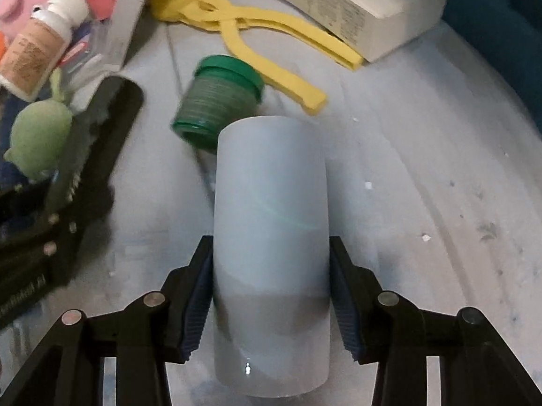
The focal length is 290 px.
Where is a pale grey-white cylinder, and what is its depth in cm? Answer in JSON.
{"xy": [271, 193], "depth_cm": 10.0}
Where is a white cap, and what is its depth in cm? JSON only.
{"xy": [64, 3], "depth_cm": 17.3}
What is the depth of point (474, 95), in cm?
14.0
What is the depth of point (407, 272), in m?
0.12
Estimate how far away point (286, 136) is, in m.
0.11
